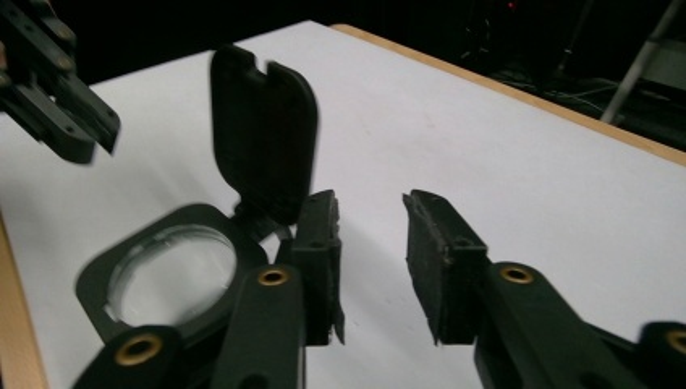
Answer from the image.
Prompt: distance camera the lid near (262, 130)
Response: It's roughly 0.159 metres from the lens.

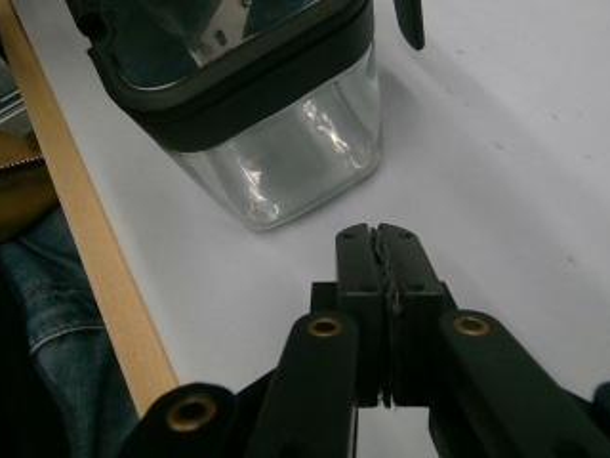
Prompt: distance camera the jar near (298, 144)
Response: It's roughly 0.133 metres from the lens.

